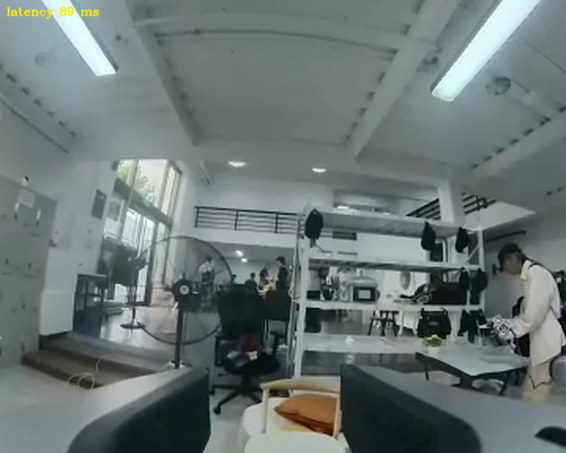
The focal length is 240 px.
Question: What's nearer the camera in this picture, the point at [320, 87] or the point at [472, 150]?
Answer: The point at [320, 87]

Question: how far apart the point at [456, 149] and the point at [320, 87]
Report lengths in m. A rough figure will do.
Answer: 2.0 m

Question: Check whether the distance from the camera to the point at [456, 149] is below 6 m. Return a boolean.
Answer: True

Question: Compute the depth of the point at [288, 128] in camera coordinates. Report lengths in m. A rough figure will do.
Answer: 2.8 m

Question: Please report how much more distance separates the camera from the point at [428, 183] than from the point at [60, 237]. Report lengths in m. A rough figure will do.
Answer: 0.8 m

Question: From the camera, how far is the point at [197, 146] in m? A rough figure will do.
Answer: 2.9 m

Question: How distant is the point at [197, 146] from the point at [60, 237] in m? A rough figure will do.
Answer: 2.1 m

